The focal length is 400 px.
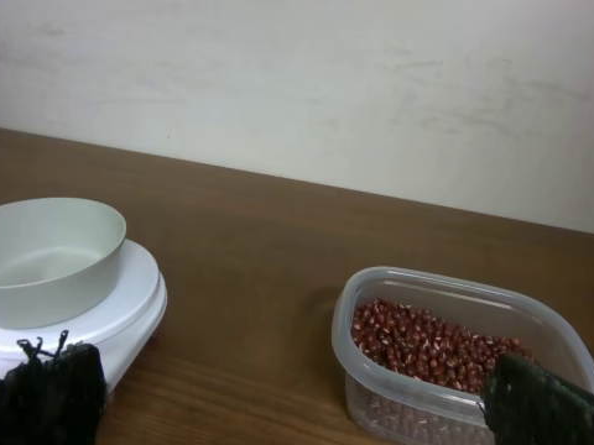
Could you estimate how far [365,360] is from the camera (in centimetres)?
23.1

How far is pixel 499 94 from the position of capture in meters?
0.528

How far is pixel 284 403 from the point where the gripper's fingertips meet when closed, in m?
0.212

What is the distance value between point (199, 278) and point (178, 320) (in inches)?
2.37

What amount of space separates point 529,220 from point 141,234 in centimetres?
54.3

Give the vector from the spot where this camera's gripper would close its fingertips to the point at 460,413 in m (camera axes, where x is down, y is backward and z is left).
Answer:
(0.069, -0.121, -0.088)

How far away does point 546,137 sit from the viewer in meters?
0.539

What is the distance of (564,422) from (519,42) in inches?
21.80

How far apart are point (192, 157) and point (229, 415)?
1.568 ft

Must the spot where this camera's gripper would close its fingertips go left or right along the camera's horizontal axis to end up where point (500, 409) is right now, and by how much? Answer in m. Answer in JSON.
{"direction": "right", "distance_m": 0.045}

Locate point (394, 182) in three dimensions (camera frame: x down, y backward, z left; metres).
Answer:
(-0.061, -0.611, -0.148)

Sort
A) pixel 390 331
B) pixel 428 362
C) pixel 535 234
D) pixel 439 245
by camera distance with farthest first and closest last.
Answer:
1. pixel 535 234
2. pixel 439 245
3. pixel 390 331
4. pixel 428 362

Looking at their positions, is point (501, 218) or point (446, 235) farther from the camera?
point (501, 218)

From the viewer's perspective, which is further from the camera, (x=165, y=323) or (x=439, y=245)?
(x=439, y=245)

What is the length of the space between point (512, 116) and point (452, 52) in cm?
12.0

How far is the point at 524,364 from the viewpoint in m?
0.082

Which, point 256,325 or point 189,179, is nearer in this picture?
point 256,325

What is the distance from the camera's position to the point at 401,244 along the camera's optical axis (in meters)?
0.499

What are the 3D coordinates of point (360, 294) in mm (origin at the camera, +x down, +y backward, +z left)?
(54, -298, -47)

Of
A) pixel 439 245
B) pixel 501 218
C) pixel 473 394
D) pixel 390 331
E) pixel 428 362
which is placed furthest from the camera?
pixel 501 218

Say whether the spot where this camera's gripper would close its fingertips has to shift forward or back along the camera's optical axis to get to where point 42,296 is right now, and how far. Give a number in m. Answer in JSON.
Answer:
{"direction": "forward", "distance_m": 0.155}

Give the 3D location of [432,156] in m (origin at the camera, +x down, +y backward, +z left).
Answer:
(-0.096, -0.582, -0.198)

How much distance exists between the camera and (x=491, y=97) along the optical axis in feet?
1.741

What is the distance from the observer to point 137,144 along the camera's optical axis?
67.5cm

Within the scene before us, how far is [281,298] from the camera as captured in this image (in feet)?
1.264

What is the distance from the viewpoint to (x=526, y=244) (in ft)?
1.748

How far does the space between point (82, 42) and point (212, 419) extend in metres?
0.604
